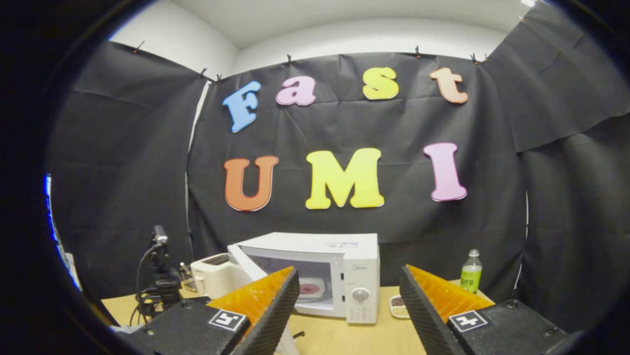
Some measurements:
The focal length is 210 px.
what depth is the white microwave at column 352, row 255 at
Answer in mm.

441

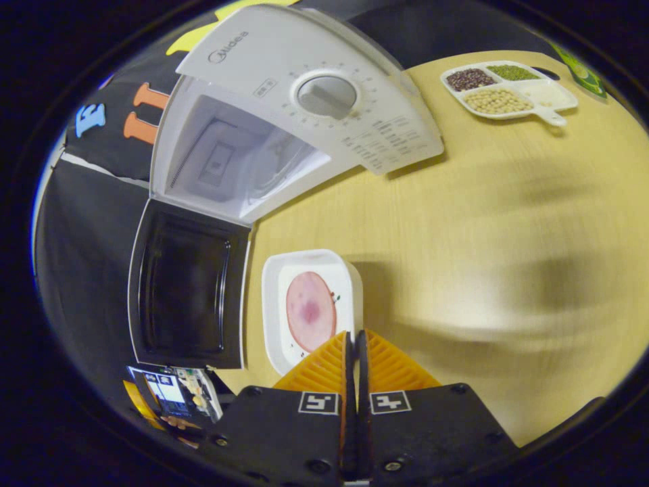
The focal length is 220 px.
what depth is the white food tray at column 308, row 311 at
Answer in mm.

214

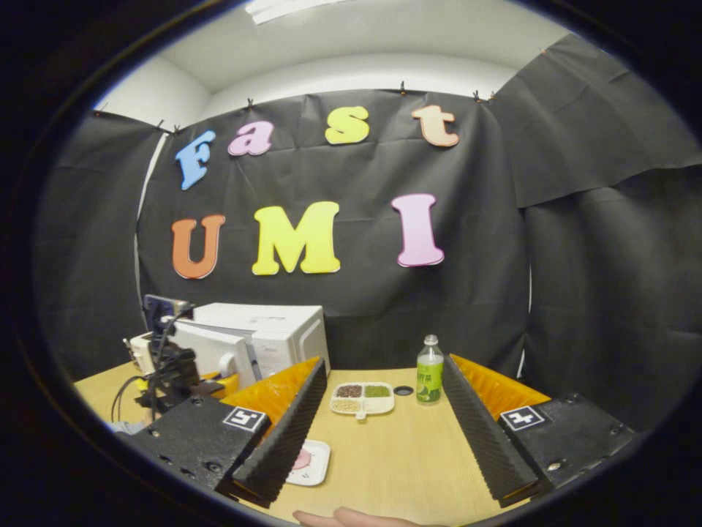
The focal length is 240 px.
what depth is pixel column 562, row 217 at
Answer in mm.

492

